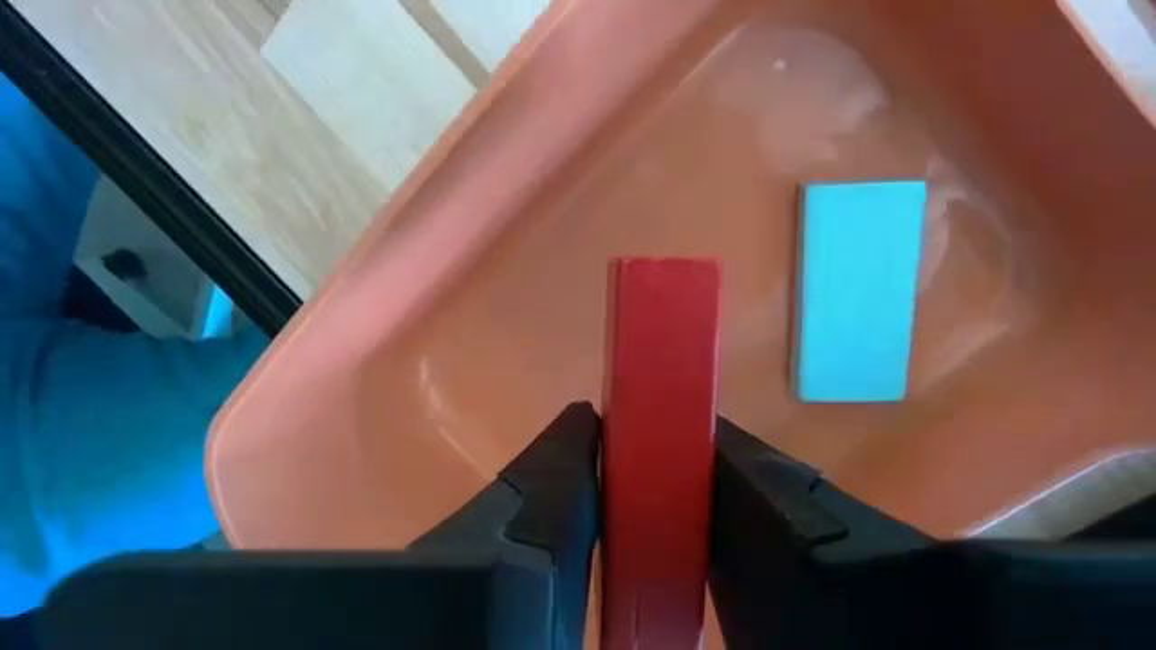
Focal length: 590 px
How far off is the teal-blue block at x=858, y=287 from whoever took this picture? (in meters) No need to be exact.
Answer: 0.16m.
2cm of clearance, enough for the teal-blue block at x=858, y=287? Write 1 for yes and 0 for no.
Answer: 0
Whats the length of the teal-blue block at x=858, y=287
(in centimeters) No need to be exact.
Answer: 6cm.
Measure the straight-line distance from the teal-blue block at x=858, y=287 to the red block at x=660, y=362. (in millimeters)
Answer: 104mm.
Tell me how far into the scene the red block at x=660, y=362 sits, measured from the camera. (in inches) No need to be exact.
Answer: 3in.
